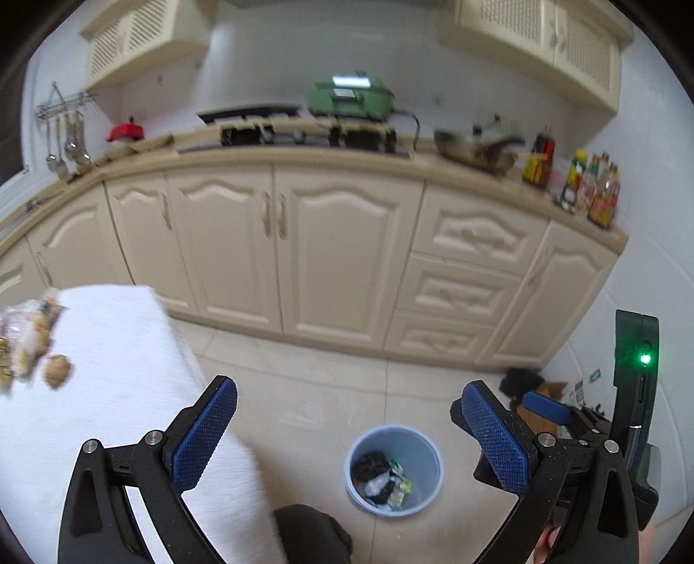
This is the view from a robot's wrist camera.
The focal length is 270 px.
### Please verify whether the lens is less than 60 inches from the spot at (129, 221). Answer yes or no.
Yes.

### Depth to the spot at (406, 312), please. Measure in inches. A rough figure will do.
From the look of it, the spot at (406, 312) is 35 inches from the camera.

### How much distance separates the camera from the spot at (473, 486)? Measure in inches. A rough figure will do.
The camera's distance to the spot at (473, 486) comes out to 29 inches.

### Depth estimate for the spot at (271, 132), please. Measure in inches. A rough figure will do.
The photo places the spot at (271, 132) at a depth of 29 inches.

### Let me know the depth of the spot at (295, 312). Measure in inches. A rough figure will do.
The estimated depth of the spot at (295, 312) from the camera is 38 inches.

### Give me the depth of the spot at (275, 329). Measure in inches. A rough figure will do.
The camera's distance to the spot at (275, 329) comes out to 41 inches.

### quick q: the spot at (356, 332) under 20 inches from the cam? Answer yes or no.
No.

